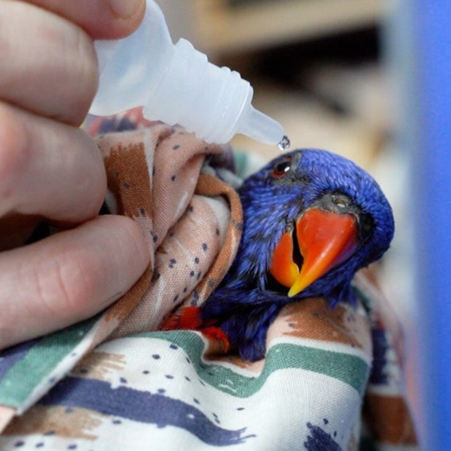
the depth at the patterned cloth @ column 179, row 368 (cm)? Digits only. 21.1
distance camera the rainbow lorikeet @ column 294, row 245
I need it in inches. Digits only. 9.7
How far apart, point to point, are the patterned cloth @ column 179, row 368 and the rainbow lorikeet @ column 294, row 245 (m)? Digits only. 0.048
